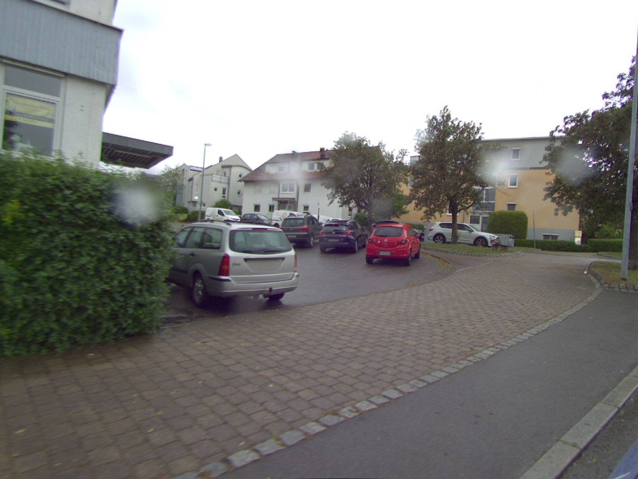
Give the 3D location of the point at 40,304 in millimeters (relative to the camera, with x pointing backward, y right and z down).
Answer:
(-4480, -3019, 677)

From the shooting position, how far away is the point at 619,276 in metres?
11.2

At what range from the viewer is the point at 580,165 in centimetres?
1534

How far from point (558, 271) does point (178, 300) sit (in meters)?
12.6

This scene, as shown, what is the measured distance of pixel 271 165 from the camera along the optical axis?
5743 centimetres

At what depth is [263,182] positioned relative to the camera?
5678cm

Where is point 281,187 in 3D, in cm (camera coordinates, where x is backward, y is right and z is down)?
(-5428, -504, -680)

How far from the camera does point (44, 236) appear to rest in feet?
14.8

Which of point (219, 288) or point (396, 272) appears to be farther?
point (396, 272)

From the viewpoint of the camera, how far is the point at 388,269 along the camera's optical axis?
522 inches

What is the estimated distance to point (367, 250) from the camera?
14820mm

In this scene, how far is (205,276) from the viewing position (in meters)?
6.91

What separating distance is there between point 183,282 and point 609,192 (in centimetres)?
1406

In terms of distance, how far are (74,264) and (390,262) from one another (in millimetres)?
11768

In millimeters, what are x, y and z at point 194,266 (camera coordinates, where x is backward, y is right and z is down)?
(-7154, -2191, 450)

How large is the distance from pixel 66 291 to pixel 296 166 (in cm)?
5244

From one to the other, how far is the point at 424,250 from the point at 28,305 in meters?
16.8

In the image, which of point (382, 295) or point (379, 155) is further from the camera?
point (379, 155)

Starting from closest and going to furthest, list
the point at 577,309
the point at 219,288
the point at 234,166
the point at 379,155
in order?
the point at 219,288
the point at 577,309
the point at 379,155
the point at 234,166

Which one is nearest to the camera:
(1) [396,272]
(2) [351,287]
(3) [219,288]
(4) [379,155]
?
(3) [219,288]

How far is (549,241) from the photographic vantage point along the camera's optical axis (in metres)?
32.0

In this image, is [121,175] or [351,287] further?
[351,287]

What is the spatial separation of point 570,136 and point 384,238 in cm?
786
